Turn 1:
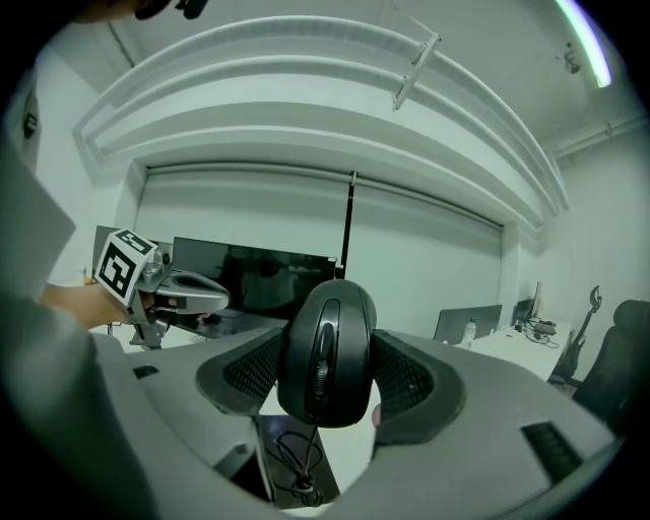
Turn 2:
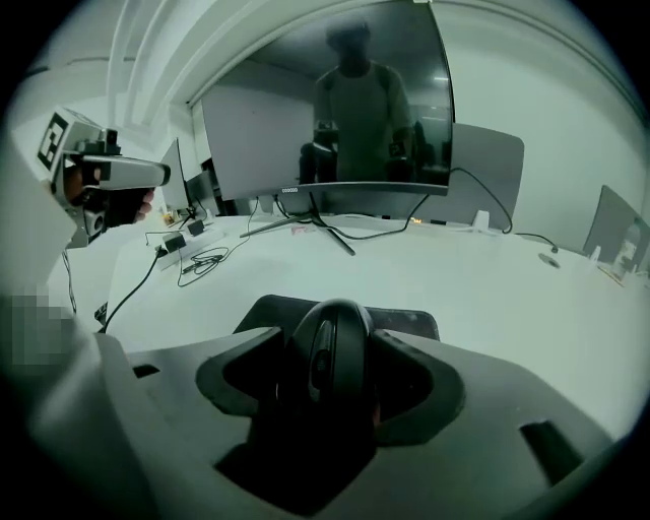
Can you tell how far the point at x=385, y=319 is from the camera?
14.9 cm
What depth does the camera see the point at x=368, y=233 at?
34.6 cm
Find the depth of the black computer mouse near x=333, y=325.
10.2 cm
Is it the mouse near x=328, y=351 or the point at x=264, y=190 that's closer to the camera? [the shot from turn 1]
the mouse near x=328, y=351
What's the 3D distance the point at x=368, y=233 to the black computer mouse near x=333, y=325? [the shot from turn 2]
28.1 cm
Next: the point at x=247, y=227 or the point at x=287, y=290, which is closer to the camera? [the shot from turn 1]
the point at x=287, y=290
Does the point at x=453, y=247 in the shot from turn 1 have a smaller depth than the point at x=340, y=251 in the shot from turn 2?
nope
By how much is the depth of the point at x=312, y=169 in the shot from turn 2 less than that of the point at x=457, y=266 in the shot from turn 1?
73.8 cm
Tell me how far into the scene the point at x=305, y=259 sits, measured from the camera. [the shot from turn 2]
27.6 cm
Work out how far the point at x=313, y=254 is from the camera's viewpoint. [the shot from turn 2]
28.6 cm
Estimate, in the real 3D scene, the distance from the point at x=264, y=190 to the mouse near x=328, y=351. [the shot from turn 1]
104.8 cm
